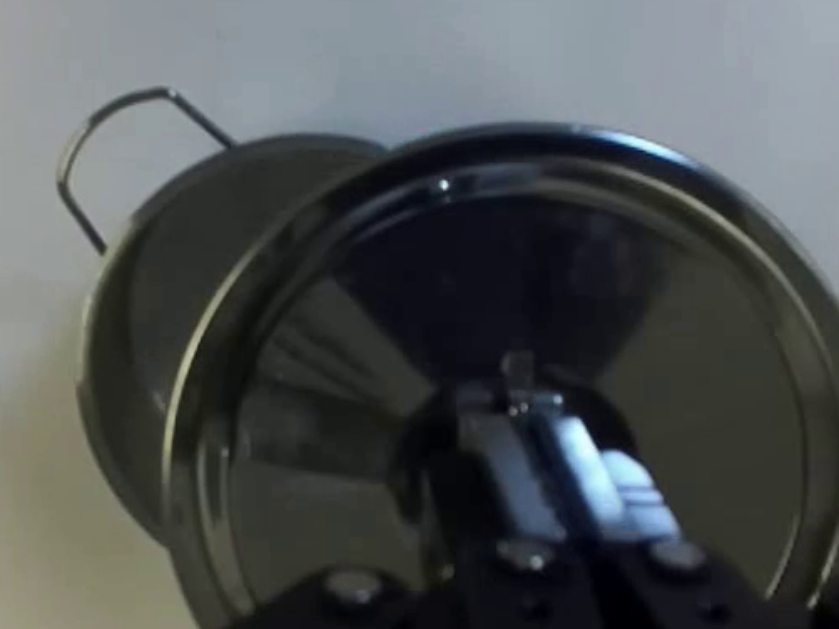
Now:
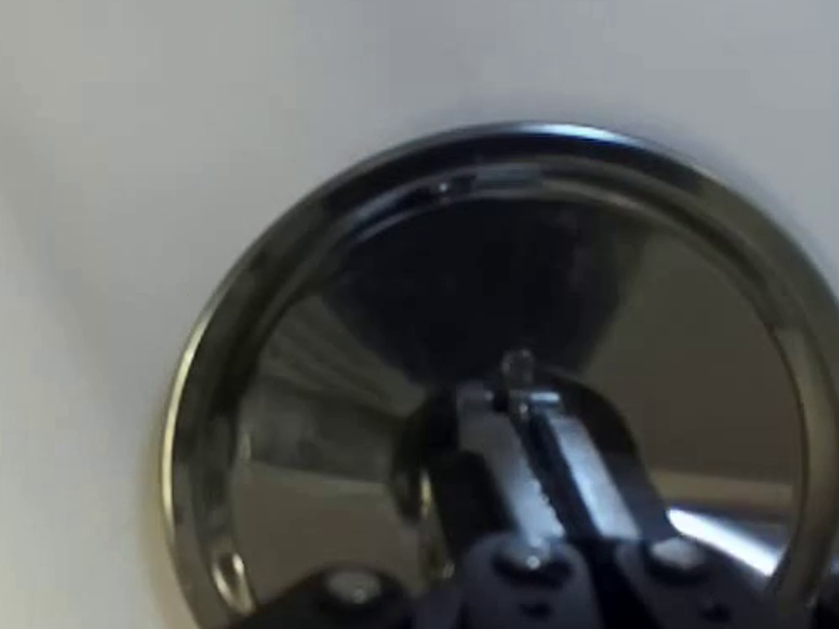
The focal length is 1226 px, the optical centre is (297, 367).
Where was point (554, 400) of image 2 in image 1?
moved
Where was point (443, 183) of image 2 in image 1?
moved
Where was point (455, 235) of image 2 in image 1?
moved
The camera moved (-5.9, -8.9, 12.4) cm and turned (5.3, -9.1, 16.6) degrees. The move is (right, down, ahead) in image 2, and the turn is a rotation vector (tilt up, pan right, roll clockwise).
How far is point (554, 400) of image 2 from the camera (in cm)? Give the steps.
Match in image 1: it moved, so can't triangulate
Estimated depth ≈ 17.0 cm
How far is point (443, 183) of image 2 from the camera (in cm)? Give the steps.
Match in image 1: it moved, so can't triangulate
Estimated depth ≈ 16.9 cm
